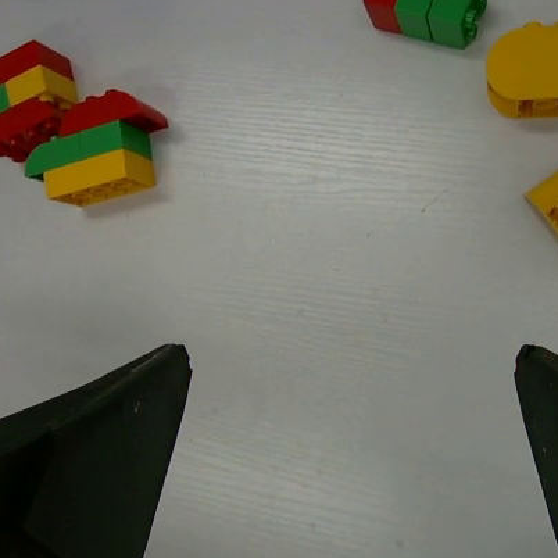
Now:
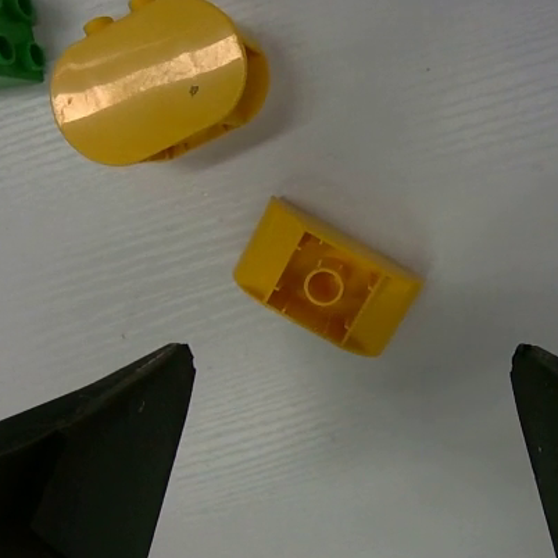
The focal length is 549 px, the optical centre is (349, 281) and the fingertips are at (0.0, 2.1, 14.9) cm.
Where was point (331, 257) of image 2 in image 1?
out of view
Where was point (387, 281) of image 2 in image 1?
out of view
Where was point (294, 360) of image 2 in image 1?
[531, 271]
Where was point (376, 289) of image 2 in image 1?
out of view
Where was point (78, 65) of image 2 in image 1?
[514, 39]
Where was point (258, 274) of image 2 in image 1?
[546, 197]
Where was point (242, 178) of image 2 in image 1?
[553, 145]
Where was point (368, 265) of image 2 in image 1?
out of view
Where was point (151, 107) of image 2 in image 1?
[544, 73]
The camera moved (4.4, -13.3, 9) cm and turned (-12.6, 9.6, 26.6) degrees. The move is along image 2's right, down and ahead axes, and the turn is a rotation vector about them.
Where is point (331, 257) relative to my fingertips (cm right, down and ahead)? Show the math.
Same point in image 1: out of view, so can't triangulate
Estimated depth ≈ 18.7 cm
Right of the camera = (x − centre x) × depth / focal length = (331 − 349) × 18.7 / 549 = -0.6 cm
Down from the camera = (y − centre y) × depth / focal length = (257 − 281) × 18.7 / 549 = -0.8 cm
Offset = (right, down, depth) − fingertips = (-0.6, -0.8, 18.7) − (0.0, 2.1, 14.9) = (-0.6, -2.9, 3.8) cm
Between the fingers? no
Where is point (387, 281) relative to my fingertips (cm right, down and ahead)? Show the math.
Same point in image 1: out of view, so can't triangulate
Estimated depth ≈ 18.4 cm
Right of the camera = (x − centre x) × depth / focal length = (387 − 349) × 18.4 / 549 = 1.3 cm
Down from the camera = (y − centre y) × depth / focal length = (281 − 281) × 18.4 / 549 = 0.0 cm
Offset = (right, down, depth) − fingertips = (1.3, 0.0, 18.4) − (0.0, 2.1, 14.9) = (1.3, -2.1, 3.5) cm
Between the fingers? no
